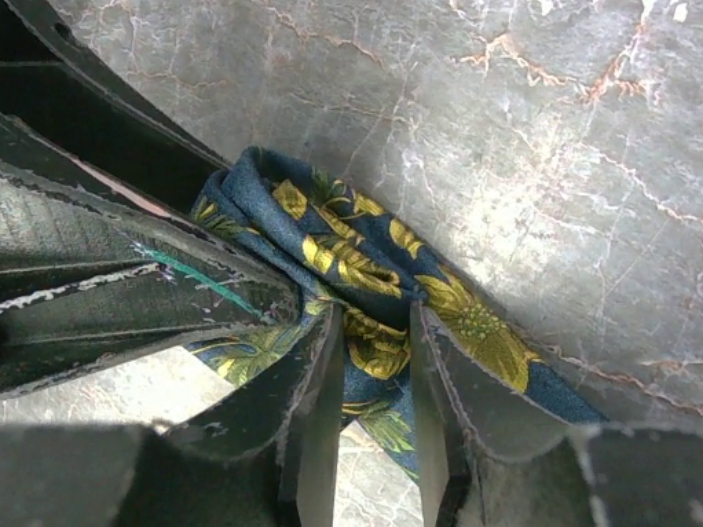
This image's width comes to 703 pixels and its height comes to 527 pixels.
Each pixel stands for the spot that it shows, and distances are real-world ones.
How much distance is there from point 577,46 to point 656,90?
2.2 cm

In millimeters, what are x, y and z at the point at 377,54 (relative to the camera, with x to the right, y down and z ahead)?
(8, -61, 172)

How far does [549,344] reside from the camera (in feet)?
0.49

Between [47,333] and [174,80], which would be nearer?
[47,333]

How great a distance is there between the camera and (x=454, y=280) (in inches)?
6.25

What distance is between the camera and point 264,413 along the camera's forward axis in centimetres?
8.3

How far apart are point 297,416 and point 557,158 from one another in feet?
0.33

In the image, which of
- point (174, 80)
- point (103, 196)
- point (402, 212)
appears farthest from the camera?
point (174, 80)

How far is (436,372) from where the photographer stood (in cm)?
9.9

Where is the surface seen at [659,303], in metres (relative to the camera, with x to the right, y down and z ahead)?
(0.072, 0.009, 0.135)

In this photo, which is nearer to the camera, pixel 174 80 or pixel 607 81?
pixel 607 81

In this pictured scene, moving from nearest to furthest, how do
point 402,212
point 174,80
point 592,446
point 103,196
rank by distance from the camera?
point 592,446 → point 103,196 → point 402,212 → point 174,80

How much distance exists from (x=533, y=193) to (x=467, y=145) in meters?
0.02

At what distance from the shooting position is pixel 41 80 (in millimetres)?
144

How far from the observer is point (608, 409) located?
5.60 inches

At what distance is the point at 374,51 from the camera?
0.568ft

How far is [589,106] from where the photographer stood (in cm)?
14.2

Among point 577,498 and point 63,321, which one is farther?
point 63,321

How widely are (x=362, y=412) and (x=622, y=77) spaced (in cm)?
10.6

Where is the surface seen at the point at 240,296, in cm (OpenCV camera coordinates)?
(-2.7, 0.8, 14.7)

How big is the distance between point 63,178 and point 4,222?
2.0 cm

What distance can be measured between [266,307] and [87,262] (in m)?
0.04

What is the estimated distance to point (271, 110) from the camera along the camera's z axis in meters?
0.19
